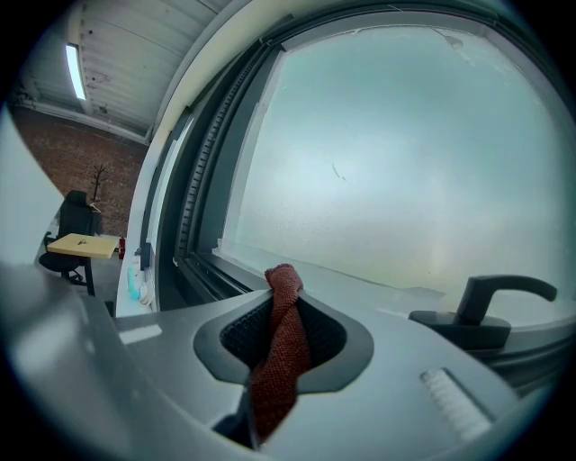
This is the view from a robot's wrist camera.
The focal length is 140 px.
> The point at [394, 320] and the point at [305, 118]: distance in inches?
~12.3 in.
> The point at [217, 284] and the point at [384, 245]: distance in inches?
~8.2 in.
> The point at [178, 215] and the point at [237, 192]: distance in inches?
~5.2 in.
